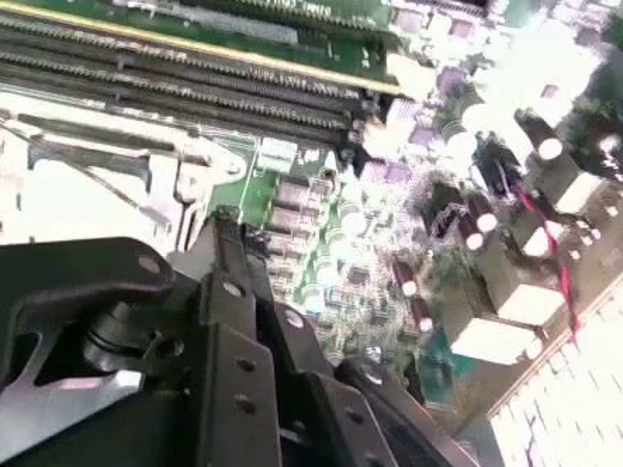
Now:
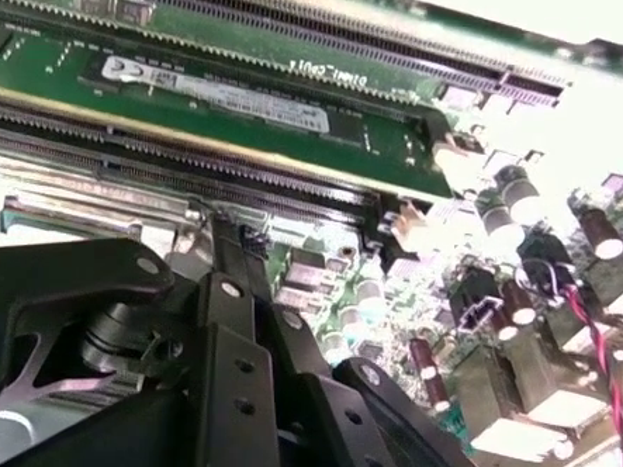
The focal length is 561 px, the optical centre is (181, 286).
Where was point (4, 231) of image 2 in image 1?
[31, 167]
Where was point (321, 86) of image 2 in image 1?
[293, 16]
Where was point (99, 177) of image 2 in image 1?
[112, 111]
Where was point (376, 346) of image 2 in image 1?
[362, 272]
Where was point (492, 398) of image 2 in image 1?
[467, 305]
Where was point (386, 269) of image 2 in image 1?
[358, 175]
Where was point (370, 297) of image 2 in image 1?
[351, 213]
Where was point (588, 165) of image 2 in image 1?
[526, 77]
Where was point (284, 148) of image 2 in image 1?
[260, 51]
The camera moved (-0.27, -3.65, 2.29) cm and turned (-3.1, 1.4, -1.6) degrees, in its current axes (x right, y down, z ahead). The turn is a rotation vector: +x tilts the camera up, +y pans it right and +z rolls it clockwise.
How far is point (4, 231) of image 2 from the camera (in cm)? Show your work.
Same point in image 1: (31, 167)
Lens distortion: small
With the camera's turn undone = (31, 167) rotated by (3.1, -1.4, 1.6) degrees = (18, 129)
Shift in y = 129 − 231 = -102 px
Pixels from centre = 129 − 286 = -157 px
Depth = (focal length × move down − pixels from centre × move ahead) ÷ shift = (561 × (-3.65) − (-157) × 2.29) ÷ (-102) = (-2047.65 − (-359.53)) ÷ (-102) = -1688.12 ÷ (-102) = 16.6 cm
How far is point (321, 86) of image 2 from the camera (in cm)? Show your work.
Same point in image 1: (293, 16)
Lens distortion: small
With the camera's turn undone = (293, 16) rotated by (3.1, -1.4, 1.6) degrees = (290, -18)
Shift in y = -18 − 86 = -104 px
Pixels from centre = -18 − 286 = -304 px
Depth = (focal length × move down − pixels from centre × move ahead) ÷ shift = (561 × (-3.65) − (-304) × 2.29) ÷ (-104) = (-2047.65 − (-696.16)) ÷ (-104) = -1351.49 ÷ (-104) = 13.0 cm
